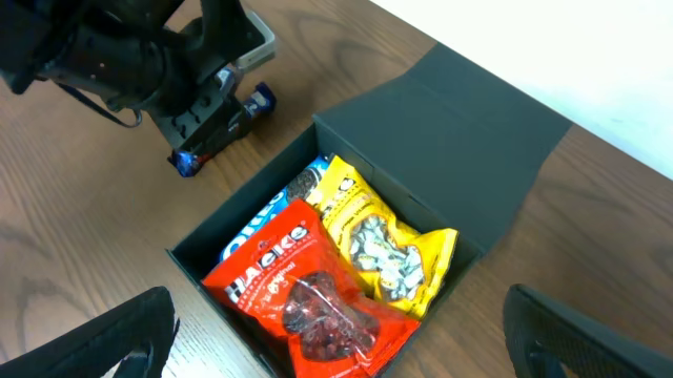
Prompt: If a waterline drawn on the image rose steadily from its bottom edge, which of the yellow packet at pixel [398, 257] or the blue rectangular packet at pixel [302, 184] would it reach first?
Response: the yellow packet

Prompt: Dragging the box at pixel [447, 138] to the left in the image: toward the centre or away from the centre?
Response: toward the centre

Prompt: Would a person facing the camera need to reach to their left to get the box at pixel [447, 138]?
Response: yes

